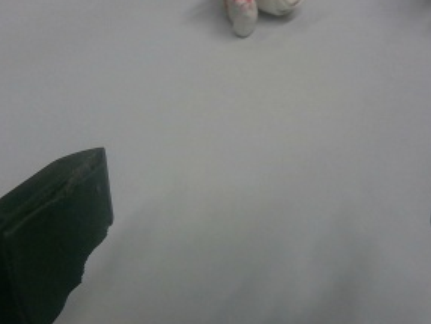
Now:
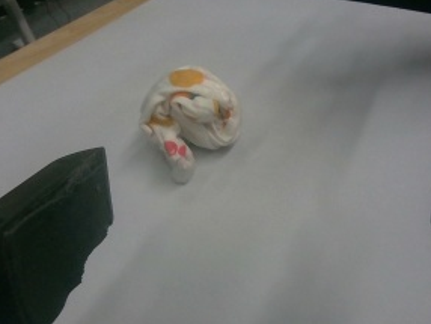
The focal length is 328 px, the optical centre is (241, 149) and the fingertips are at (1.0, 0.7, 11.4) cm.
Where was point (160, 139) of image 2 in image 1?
out of view
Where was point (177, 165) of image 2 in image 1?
[240, 11]
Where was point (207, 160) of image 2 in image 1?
[267, 25]
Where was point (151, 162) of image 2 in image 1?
[213, 19]
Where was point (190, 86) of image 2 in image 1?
out of view
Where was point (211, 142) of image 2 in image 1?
[276, 2]
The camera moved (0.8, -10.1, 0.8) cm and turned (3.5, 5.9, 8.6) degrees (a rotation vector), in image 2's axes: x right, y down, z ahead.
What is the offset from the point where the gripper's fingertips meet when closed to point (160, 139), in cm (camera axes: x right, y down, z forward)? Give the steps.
In image 1: out of view, so can't triangulate
Estimated depth ≈ 25.4 cm
Right of the camera = (x - centre x) · depth / focal length = (160 - 241) · 25.4 / 328 = -6.3 cm
Down from the camera = (y - centre y) · depth / focal length = (139 - 149) · 25.4 / 328 = -0.8 cm
Offset = (right, down, depth) - fingertips = (-6.3, -0.8, 25.4) - (1.0, 0.7, 11.4) = (-7.3, -1.5, 14.0) cm
Between the fingers? no
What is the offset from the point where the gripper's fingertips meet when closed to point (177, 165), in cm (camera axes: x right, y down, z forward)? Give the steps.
In image 1: (240, 11)
Lens distortion: small
Corrected for the turn = (240, 11) rotated by (-3.5, -5.9, -8.6) degrees = (188, 37)
Parallax in y = 37 - 165 = -128 px
Pixels from centre = 37 - 149 = -112 px
Depth = (focal length · move down - pixels from centre · move ahead) / parallax = (328 · (-10.1) - (-112) · 0.8) / (-128) = (-3312.8 - (-89.6)) / (-128) = -3223.2 / (-128) = 25.2 cm
Right of the camera = (x - centre x) · depth / focal length = (177 - 241) · 25.2 / 328 = -4.9 cm
Down from the camera = (y - centre y) · depth / focal length = (165 - 149) · 25.2 / 328 = 1.2 cm
Offset = (right, down, depth) - fingertips = (-4.9, 1.2, 25.2) - (1.0, 0.7, 11.4) = (-5.9, 0.5, 13.8) cm
Between the fingers? no
